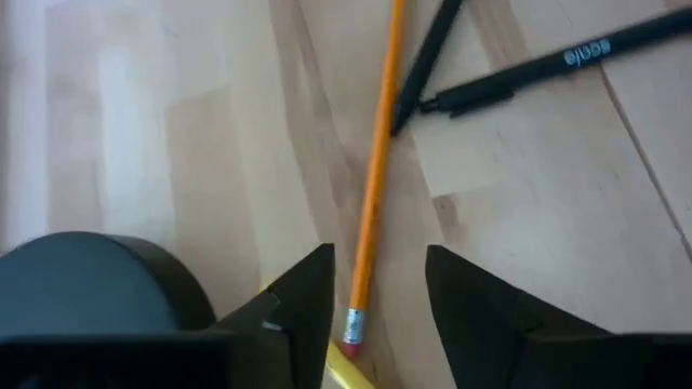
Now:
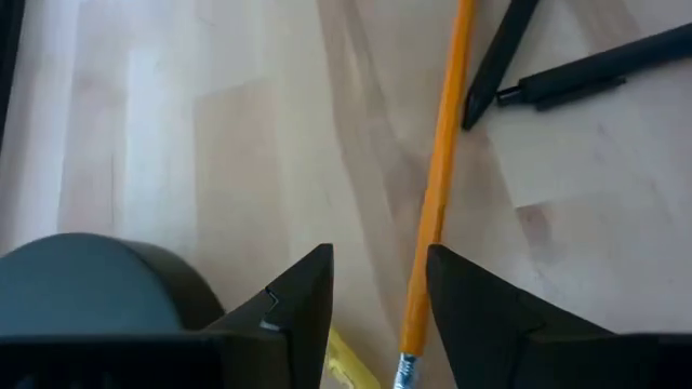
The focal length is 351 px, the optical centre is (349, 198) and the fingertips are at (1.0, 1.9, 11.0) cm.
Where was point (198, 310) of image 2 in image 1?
[186, 299]
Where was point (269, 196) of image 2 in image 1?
[235, 193]
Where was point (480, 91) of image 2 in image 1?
[405, 102]
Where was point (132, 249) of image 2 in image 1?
[122, 244]
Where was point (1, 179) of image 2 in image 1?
out of view
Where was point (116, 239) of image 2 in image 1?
[106, 236]
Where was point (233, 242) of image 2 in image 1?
[207, 234]
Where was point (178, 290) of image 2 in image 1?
[167, 279]
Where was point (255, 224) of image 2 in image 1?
[225, 218]
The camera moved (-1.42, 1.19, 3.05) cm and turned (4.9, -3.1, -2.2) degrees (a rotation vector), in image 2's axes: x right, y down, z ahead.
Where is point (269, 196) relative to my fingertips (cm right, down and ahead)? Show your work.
In image 1: (235, 193)
Lens distortion: small
Corrected for the turn = (235, 193) rotated by (-4.9, 3.1, 2.2) degrees = (255, 219)
Shift in y = 219 − 196 = 23 px
Pixels from centre = 219 − 198 = 21 px
Depth = (focal length × move down − pixels from centre × move ahead) ÷ shift = (351 × 1.19 − 21 × 3.05) ÷ 23 = (417.69 − 64.05) ÷ 23 = 353.64 ÷ 23 = 15.4 cm
Right of the camera = (x − centre x) × depth ÷ focal length = (269 − 349) × 15.4 ÷ 351 = -3.5 cm
Down from the camera = (y − centre y) × depth ÷ focal length = (196 − 198) × 15.4 ÷ 351 = -0.1 cm
From the fingertips = (right, down, depth) − fingertips = (-3.5, -0.1, 15.4) − (1.0, 1.9, 11.0) = (-4.5, -2.0, 4.4) cm
Would the fingertips close on that exact spot? no
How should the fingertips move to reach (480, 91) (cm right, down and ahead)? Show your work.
In image 1: (405, 102)
Lens distortion: small
Corrected for the turn = (405, 102) rotated by (-4.9, 3.1, 2.2) degrees = (426, 135)
Shift in x = 426 − 480 = -54 px
Pixels from centre = 426 − 349 = 77 px
Depth = (focal length × move right − pixels from centre × move ahead) ÷ shift = (351 × (-1.42) − 77 × 3.05) ÷ (-54) = (-498.42 − 234.85) ÷ (-54) = -733.27 ÷ (-54) = 13.6 cm
Right of the camera = (x − centre x) × depth ÷ focal length = (480 − 349) × 13.6 ÷ 351 = 5.1 cm
Down from the camera = (y − centre y) × depth ÷ focal length = (91 − 198) × 13.6 ÷ 351 = -4.1 cm
From the fingertips = (right, down, depth) − fingertips = (5.1, -4.1, 13.6) − (1.0, 1.9, 11.0) = (4.1, -6.0, 2.6) cm
Would the fingertips close on that exact spot? no
